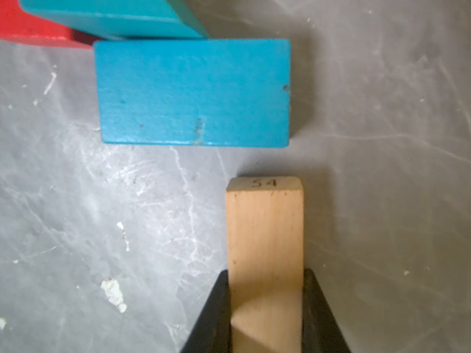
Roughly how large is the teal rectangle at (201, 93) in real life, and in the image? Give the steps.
True size ~ 5.9 cm
Opposite edges: (98, 95), (290, 93)
Size in the image = sqrt((290 - 98)**2 + (95 - 93)**2) = 192 px
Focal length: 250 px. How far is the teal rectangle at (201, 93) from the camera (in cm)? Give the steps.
Distance from the camera = focal length * true size / size in the image = 250 * 5.9 / 192 = 7.7 cm
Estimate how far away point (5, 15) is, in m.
0.073
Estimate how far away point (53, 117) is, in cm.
9.5
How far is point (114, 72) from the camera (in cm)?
7.5
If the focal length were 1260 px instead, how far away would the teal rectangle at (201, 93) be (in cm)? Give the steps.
Distance from the camera = focal length * true size / size in the image = 1260 * 5.9 / 192 = 38.7 cm
